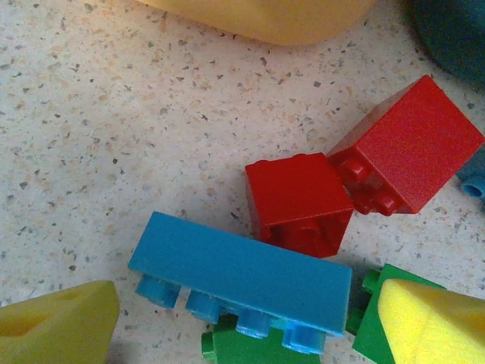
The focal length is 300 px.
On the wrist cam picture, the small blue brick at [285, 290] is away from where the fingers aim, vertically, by 0.9 centimeters up.
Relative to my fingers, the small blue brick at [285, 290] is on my right.
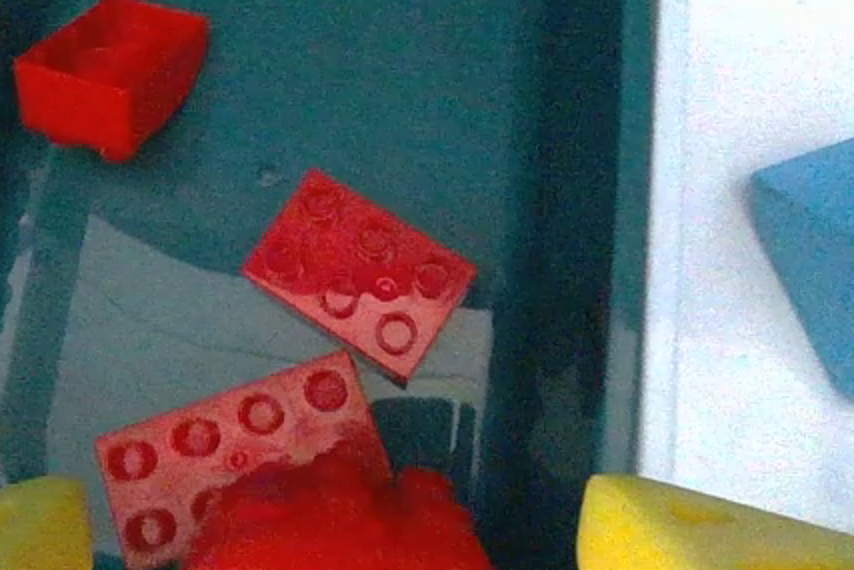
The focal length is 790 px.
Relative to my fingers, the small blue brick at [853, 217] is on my right.
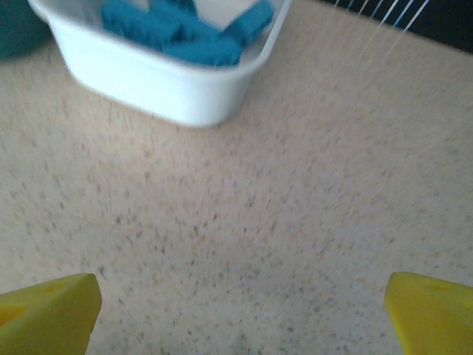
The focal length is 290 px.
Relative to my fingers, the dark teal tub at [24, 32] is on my left.
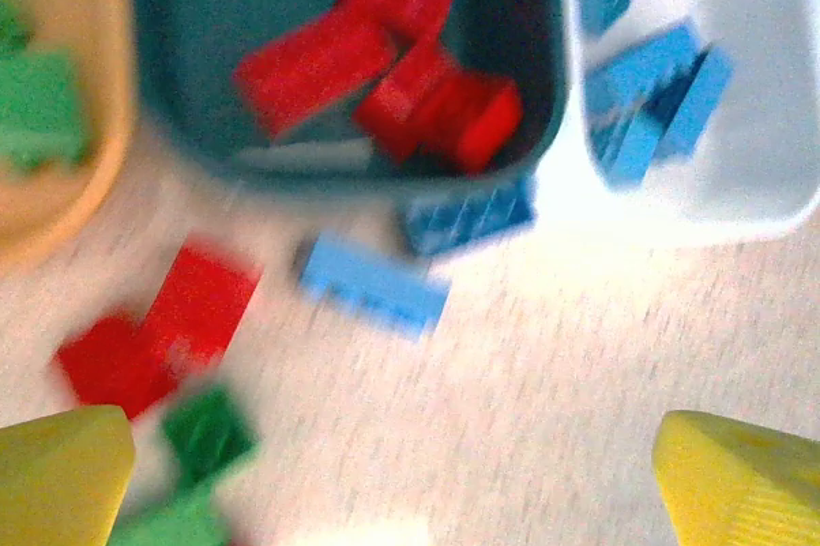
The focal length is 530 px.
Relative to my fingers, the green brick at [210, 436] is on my left.
